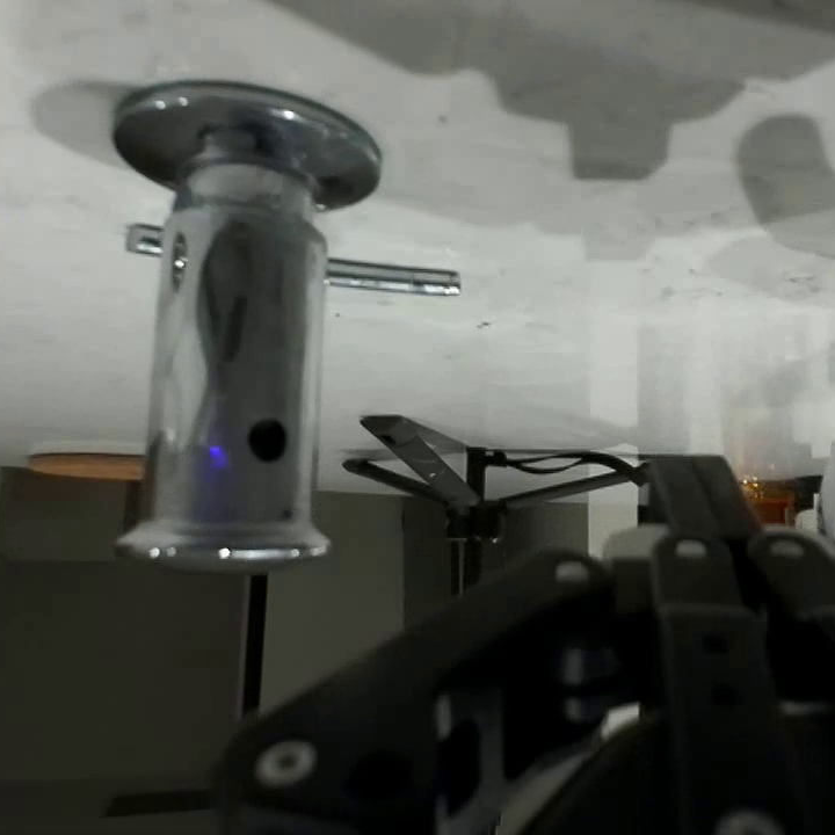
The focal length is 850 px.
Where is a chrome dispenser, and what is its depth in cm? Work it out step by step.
Position in the image: (242, 360)
Edges: (247, 84), (247, 568)
Apparent span = 568 - 84 = 484 px
Actual span ≈ 8.3 cm
Distance = focal length · actual span / apparent span = 850 · 8.3 / 484 = 14.6 cm
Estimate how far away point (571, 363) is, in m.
0.365
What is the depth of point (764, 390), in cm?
42.2
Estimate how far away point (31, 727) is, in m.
4.239
